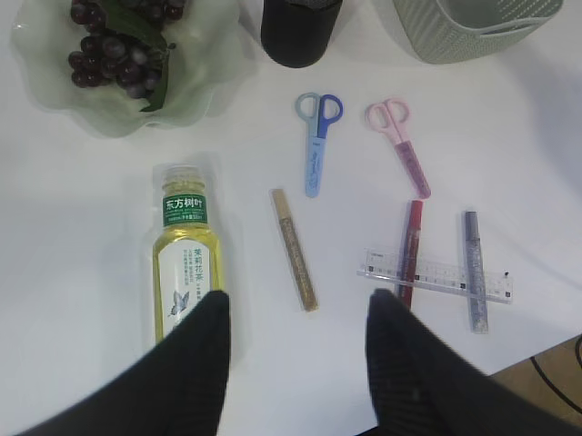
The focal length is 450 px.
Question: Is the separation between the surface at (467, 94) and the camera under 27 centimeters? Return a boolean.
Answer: false

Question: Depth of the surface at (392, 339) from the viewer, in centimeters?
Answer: 9.4 centimeters

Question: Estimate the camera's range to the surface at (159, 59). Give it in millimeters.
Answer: 437 millimeters

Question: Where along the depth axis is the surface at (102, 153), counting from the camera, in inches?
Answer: 18.3 inches

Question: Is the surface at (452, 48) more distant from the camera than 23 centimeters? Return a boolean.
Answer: true

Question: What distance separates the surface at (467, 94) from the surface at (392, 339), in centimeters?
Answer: 50.8 centimeters

